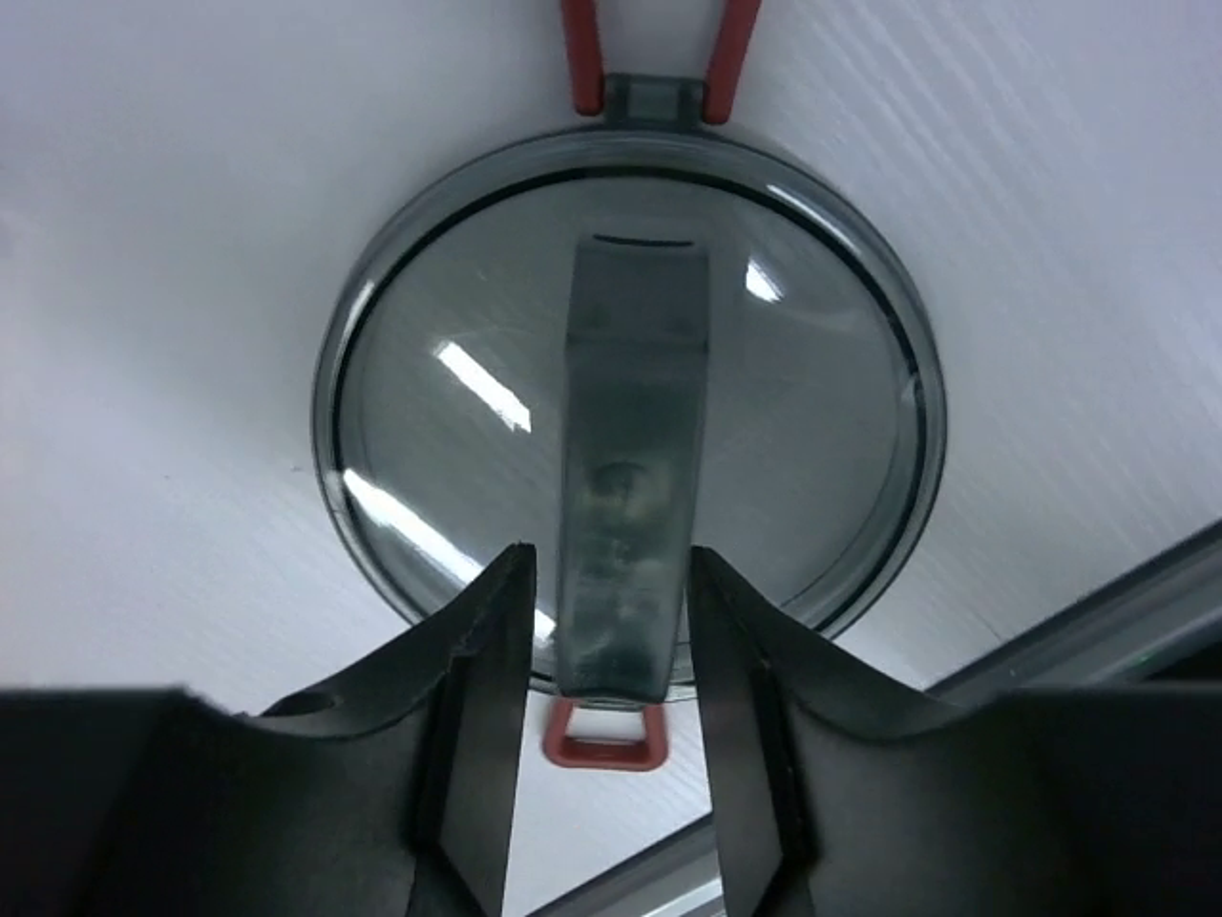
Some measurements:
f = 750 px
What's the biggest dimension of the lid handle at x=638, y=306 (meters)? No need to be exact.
0.09
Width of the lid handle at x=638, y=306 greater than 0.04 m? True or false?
false
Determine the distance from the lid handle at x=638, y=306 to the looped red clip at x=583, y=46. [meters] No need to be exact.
0.05
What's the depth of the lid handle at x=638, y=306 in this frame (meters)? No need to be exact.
0.13
